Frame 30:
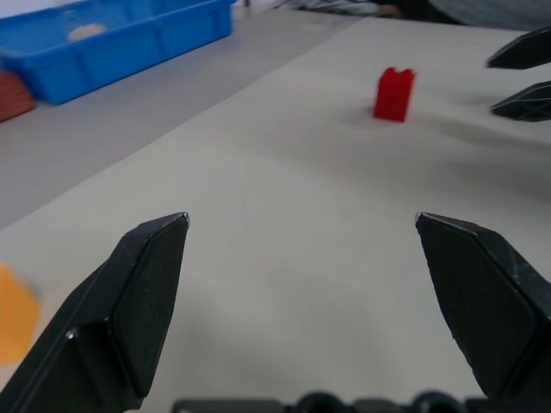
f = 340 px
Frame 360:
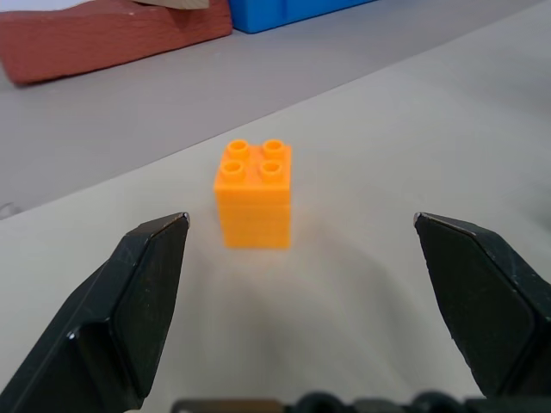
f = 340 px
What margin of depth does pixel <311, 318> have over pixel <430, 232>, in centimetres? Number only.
3.5
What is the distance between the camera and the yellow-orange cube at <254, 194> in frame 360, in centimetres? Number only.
13.8
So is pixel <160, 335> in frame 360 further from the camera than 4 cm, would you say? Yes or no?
yes
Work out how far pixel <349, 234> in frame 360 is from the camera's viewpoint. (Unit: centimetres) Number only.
16.1
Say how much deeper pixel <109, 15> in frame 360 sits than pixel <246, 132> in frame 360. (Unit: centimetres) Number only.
9.4
